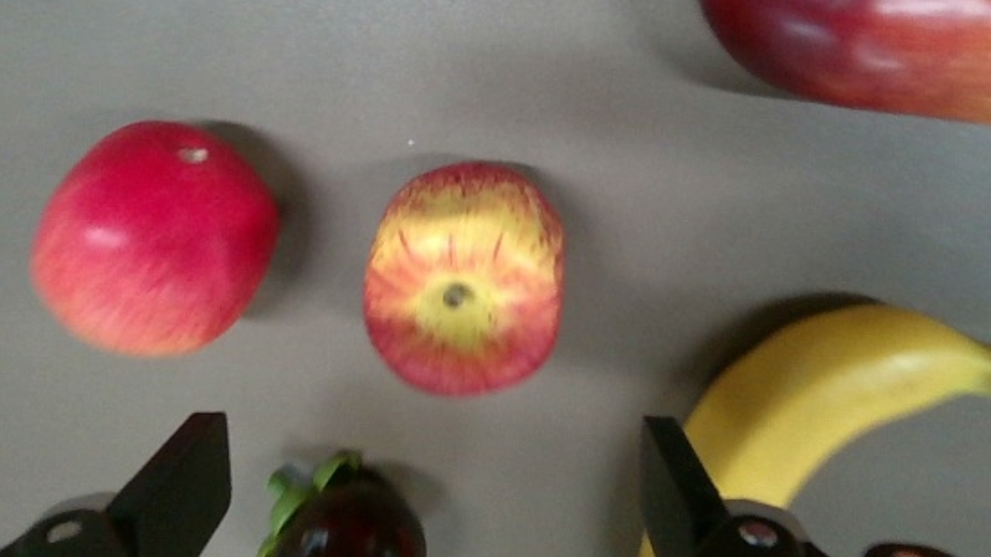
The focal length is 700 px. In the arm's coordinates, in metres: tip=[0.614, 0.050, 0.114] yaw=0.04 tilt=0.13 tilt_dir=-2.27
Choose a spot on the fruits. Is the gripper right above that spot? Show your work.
Fruits: pixel (350, 547)
Spot straight below the gripper: (458, 363)
Error right in the image: about -0.045 m
Error up in the image: about -0.085 m
Image right, in the arm's axes = (cos(yaw), sin(yaw)) = (cos(0.04), sin(0.04)) = (0.999, 0.040)
Image up, in the arm's axes = (-sin(yaw), cos(yaw)) = (-0.040, 0.999)
Move = error right * image right + error up * image up = -0.045 * (0.999, 0.040) + (-0.085) * (-0.040, 0.999) = (-0.042, -0.087) m
New position = tip + move = (0.614, 0.050) + (-0.042, -0.087) = (0.572, -0.037) m
Distance to move = sqrt((-0.042)^2 + (-0.087)^2) = 0.097 m
Lined up (within 0.02 m)? 0.097 >= 0.02, so no
